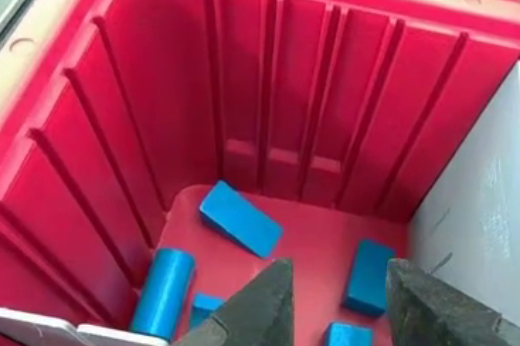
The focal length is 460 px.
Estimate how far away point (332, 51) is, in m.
0.247
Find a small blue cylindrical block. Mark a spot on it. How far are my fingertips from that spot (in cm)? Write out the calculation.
Where the fingertips would meet: at (341, 278), depth ≈ 11.0 cm
Small blue cylindrical block: at (157, 314), depth ≈ 29.9 cm
Ahead = object depth − fingertip depth = 29.9 − 11.0 = 18.9 cm
Right of the fingertips ≈ -10.2 cm
Down from the fingertips ≈ 5.7 cm
Total distance = √(ahead² + right² + down²) = √(18.9² + (-10.2)² + 5.7²) = 22.2 cm
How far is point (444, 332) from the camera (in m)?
0.072
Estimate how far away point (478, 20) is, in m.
0.223
